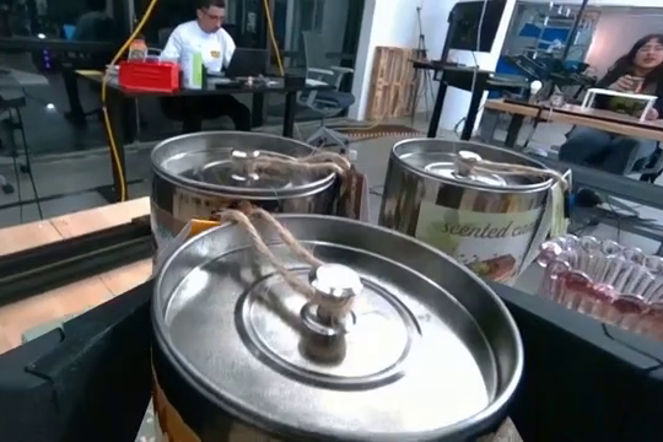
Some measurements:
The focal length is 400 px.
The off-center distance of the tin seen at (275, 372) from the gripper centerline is 1.3 centimeters to the left.
